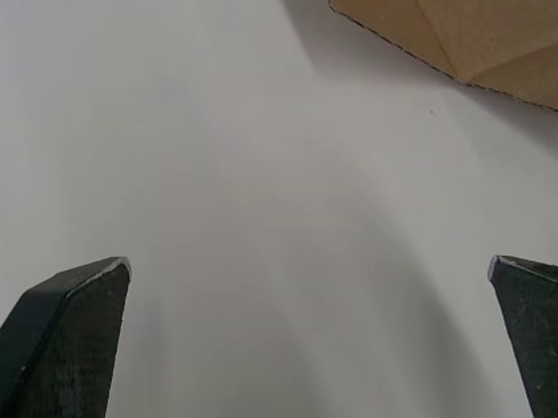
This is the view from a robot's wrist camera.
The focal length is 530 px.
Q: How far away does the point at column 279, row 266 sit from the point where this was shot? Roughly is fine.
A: Its depth is about 14 cm.
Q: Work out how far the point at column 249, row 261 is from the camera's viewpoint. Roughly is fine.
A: Looks like 15 cm.
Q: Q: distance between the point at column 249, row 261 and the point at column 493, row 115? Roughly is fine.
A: 8 cm or so.
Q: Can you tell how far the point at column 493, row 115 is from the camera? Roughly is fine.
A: I'd say 16 cm.
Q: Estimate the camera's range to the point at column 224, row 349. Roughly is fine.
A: Roughly 14 cm.
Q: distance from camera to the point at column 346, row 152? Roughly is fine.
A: Depth: 16 cm.
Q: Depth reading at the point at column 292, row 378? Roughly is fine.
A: Roughly 13 cm from the viewpoint.
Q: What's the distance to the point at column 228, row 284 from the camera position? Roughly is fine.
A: 14 cm, roughly.
